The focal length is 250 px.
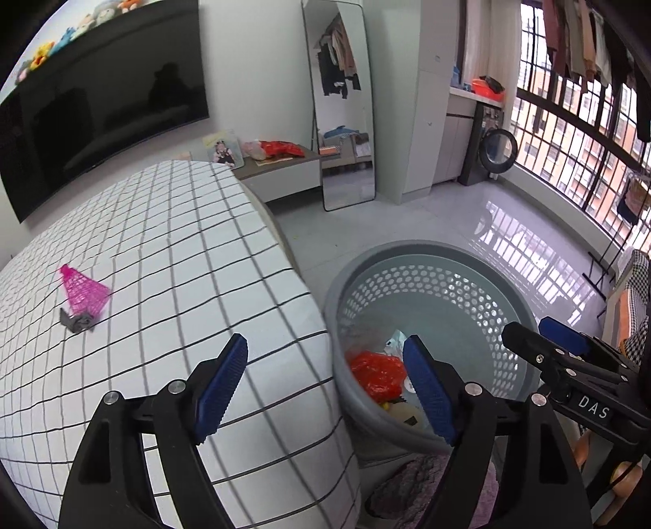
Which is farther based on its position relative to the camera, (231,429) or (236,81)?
(236,81)

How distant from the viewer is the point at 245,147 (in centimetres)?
128.1

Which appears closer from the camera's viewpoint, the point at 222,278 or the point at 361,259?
the point at 222,278

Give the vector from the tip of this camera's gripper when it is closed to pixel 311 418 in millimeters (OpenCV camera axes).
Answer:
(-10, 67, 21)

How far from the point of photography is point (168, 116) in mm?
906

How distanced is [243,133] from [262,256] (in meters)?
1.336

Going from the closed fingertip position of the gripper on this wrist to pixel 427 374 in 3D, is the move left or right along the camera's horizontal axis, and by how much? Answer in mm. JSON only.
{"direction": "right", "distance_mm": 40}

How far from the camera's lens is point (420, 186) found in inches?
66.61

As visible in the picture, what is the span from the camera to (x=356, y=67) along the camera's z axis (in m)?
1.154

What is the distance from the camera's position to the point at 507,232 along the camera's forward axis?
1.539 meters

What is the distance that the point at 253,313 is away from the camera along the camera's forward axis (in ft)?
0.687

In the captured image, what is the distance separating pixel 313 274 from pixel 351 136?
0.931 m

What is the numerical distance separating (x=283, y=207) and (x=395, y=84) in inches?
43.86

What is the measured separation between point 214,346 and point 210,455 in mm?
91

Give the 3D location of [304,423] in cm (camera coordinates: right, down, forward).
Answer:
(-1.5, 10.3, 14.8)

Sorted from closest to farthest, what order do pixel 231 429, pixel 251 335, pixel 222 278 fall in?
pixel 231 429
pixel 251 335
pixel 222 278

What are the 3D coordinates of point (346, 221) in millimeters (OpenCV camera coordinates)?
(125, -320, 1544)

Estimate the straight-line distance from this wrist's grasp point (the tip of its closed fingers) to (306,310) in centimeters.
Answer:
8.3

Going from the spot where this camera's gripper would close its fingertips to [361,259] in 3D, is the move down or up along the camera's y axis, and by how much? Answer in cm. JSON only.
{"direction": "up", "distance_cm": 5.0}

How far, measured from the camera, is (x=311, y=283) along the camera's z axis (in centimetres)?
119.0

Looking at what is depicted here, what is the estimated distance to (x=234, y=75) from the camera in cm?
96.9

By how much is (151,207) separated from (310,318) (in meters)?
0.365

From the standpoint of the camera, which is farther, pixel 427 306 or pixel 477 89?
pixel 477 89

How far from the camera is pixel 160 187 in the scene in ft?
1.333

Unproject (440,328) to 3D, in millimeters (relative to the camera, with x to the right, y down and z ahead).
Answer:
(194, 95, 383)

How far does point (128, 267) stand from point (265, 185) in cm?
116.7

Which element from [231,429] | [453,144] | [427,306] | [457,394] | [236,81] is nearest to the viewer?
[457,394]
